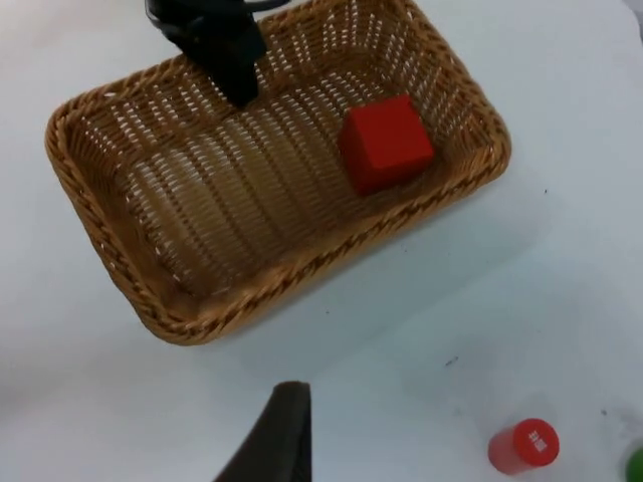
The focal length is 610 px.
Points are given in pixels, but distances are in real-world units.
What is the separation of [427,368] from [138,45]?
0.393m

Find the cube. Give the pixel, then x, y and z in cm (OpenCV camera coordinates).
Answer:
(385, 144), at (4.8, -8.5, 45.5)

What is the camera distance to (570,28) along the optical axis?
1.980ft

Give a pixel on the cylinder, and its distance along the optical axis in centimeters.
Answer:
[522,444], 37.4 centimeters

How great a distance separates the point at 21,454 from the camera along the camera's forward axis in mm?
419

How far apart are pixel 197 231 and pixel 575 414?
1.021 ft

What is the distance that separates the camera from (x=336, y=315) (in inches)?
18.43

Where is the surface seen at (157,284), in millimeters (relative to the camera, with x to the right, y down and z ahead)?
(-110, 18, 416)

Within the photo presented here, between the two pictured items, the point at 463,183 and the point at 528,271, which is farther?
the point at 528,271

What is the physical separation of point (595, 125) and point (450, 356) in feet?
0.863

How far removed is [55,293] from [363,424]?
0.251 m

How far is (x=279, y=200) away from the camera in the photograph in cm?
49.5

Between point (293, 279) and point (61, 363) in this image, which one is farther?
point (61, 363)

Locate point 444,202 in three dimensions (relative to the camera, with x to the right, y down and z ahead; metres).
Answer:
(0.091, -0.041, 0.446)

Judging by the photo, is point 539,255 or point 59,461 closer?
point 59,461

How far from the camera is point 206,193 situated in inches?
19.47

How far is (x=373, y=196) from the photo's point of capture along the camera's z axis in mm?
496

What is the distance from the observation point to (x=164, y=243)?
474mm

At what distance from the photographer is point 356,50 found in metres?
0.532

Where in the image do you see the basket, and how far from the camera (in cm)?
[161,312], 39.0 cm
